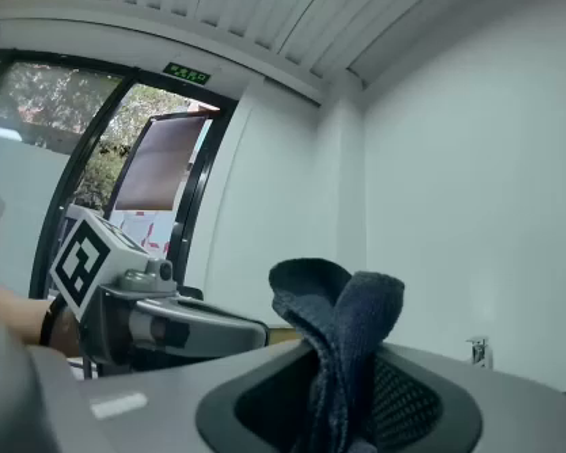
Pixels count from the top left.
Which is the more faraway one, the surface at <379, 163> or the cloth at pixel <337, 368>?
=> The surface at <379, 163>.
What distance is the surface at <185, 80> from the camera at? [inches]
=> 60.1in.
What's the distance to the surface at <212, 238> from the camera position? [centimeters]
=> 105.9cm.
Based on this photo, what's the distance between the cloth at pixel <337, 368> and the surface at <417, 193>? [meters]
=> 0.916m.
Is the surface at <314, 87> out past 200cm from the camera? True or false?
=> False.
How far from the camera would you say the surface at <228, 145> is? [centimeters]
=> 125.2cm.
